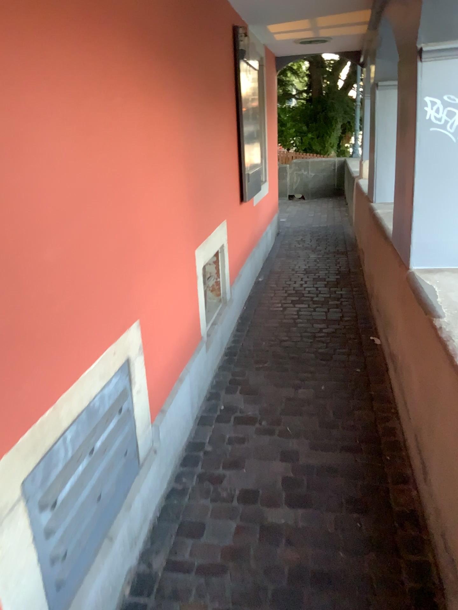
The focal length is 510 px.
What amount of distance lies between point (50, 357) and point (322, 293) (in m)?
3.37

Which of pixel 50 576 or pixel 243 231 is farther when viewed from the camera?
pixel 243 231

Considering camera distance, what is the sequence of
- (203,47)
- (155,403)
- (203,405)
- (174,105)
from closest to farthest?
(155,403)
(174,105)
(203,405)
(203,47)

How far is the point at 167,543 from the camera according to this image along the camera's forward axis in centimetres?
180

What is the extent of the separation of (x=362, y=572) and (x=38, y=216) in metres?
1.45

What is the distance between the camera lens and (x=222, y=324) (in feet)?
11.3

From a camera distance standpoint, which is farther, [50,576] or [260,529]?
[260,529]

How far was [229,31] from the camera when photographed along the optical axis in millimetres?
3545

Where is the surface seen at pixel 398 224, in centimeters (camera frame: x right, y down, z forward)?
(78, -34, 235)

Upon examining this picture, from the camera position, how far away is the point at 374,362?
3053 millimetres

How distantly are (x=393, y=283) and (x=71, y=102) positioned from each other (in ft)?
6.47

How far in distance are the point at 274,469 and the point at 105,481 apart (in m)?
0.86

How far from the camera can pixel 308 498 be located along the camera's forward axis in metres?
1.98

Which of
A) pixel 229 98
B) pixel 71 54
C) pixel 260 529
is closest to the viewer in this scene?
pixel 71 54

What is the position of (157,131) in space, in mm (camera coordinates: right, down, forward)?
(-286, -678, 2072)

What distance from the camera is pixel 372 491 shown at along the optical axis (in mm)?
2006

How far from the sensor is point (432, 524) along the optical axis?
68.4 inches

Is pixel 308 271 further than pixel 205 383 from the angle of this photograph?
Yes

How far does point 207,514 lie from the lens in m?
1.93

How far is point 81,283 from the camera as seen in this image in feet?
4.54

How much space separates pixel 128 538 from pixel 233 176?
9.46ft

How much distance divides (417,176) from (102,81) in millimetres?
1363

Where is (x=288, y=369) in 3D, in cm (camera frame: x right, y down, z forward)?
(36, 43, 306)
